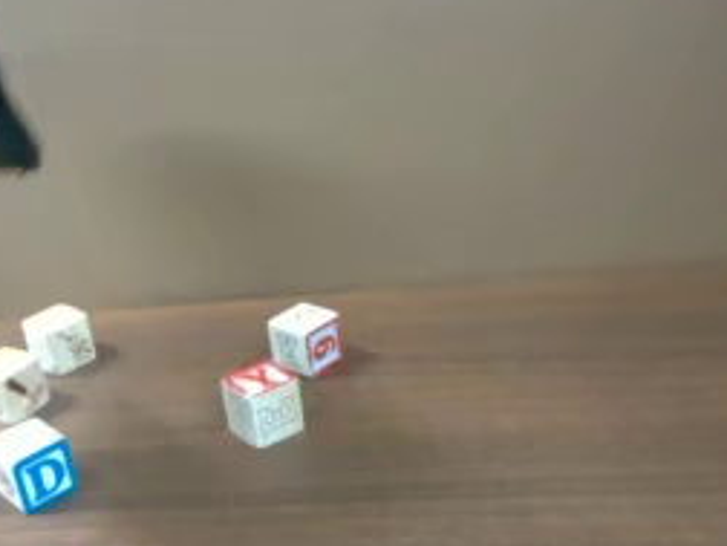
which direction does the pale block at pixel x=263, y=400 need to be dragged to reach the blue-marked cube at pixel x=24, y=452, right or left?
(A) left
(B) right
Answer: A
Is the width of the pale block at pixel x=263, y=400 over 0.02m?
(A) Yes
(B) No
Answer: A
